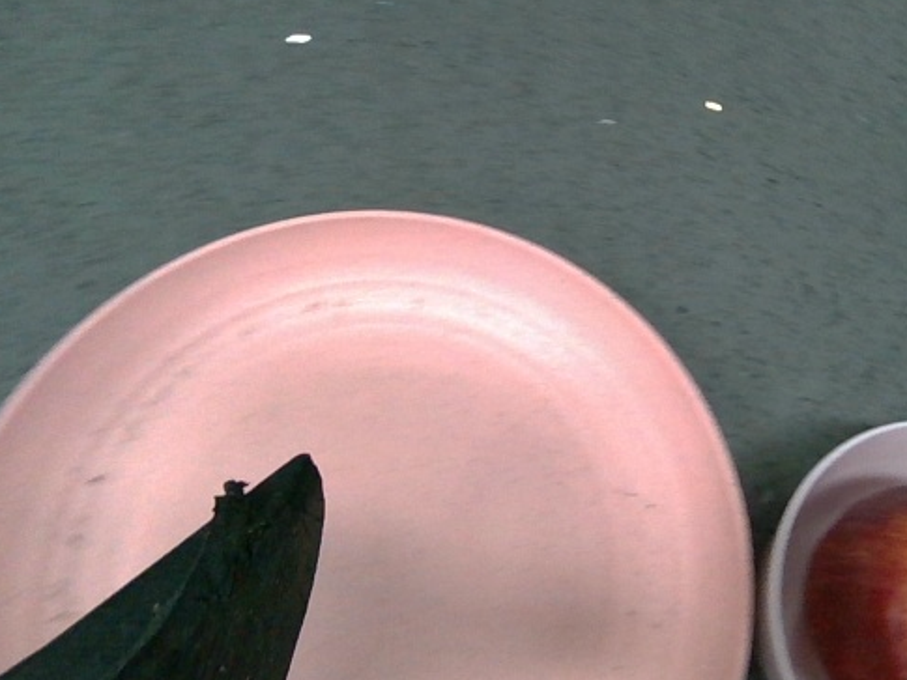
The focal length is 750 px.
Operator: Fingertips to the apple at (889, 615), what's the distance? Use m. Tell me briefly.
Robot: 0.127 meters from the fingertips.
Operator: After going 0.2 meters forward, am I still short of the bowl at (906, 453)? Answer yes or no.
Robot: no
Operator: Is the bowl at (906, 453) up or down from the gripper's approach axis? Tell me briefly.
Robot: It's down.
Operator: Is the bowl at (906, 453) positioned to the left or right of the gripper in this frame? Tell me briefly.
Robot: The bowl at (906, 453)? right.
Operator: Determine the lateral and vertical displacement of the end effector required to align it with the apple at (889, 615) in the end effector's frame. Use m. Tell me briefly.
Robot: You'd move 0.075 meters to the right and 0.088 meters down.
